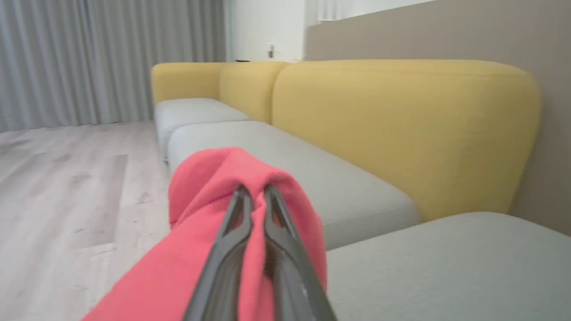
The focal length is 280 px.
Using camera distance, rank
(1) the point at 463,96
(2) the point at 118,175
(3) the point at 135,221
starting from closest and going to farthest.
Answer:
(1) the point at 463,96, (3) the point at 135,221, (2) the point at 118,175

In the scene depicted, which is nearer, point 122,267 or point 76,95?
point 122,267

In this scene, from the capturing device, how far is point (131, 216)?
1.18 metres

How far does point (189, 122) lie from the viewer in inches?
58.52

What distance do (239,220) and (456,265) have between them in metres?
0.47

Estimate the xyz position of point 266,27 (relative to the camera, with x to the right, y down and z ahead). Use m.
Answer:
(-0.159, -1.086, 2.300)

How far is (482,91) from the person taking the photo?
686mm

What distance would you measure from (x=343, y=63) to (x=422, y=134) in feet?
1.68

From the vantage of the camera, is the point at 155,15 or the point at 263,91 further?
the point at 155,15

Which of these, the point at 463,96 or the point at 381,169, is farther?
the point at 381,169

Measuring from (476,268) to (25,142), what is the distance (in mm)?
3187

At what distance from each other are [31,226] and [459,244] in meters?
1.51

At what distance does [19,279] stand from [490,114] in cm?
144.3

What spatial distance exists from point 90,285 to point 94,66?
2868 millimetres

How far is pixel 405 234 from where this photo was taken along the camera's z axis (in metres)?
0.53

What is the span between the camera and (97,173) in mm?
1642

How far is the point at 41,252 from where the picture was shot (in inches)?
36.10

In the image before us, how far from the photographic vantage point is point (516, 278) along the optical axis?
0.41m

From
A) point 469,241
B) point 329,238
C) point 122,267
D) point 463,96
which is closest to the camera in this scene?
point 469,241

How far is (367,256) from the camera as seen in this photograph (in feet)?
1.49

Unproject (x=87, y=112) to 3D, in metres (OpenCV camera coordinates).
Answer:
(-2.217, -0.542, 2.893)

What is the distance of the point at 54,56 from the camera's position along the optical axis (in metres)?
2.62

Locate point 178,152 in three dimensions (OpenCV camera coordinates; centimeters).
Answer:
(-43.5, -3.3, 109.6)
